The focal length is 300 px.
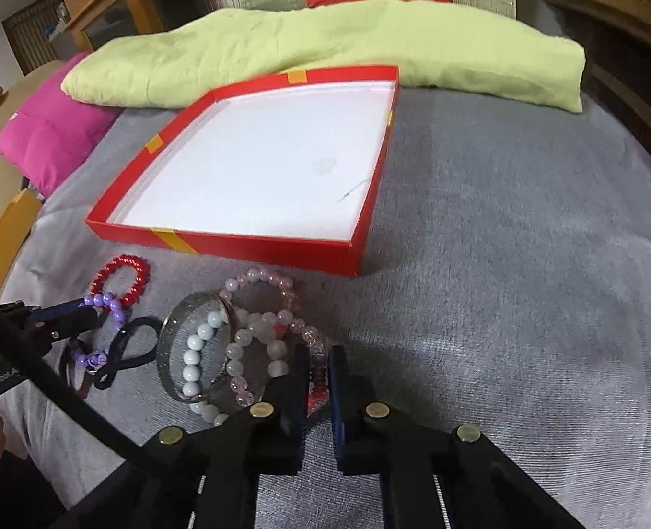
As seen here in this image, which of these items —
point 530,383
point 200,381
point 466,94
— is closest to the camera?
point 530,383

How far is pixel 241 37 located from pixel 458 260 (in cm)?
43.2

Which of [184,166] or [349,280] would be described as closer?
[349,280]

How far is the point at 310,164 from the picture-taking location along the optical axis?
0.740 ft

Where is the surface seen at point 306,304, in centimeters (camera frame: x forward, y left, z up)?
(16.0, 1.0, -2.2)

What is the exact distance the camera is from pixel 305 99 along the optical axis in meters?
0.304

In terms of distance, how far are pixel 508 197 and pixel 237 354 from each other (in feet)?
0.683

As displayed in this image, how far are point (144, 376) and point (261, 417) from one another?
4.97 inches

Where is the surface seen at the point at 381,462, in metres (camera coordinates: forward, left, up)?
(0.062, -0.015, -0.050)

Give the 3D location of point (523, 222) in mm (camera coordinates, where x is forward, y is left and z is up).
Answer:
(171, -138, 31)

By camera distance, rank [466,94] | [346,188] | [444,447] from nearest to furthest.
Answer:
[444,447] → [346,188] → [466,94]

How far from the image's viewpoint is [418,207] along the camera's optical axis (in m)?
0.187

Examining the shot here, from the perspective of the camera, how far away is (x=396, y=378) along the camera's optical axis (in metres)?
0.129

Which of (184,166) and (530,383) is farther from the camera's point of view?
(184,166)

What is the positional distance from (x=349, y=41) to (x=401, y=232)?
0.983ft

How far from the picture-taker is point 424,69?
10.88 inches

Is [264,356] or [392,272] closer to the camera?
[264,356]

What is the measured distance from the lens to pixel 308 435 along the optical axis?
4.71 inches

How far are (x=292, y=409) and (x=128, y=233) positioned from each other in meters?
0.207

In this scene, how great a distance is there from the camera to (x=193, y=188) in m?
0.241

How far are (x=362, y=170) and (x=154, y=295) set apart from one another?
17.7 cm

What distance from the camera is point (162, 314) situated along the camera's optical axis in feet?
0.567

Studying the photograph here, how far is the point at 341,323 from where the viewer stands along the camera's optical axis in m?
0.150
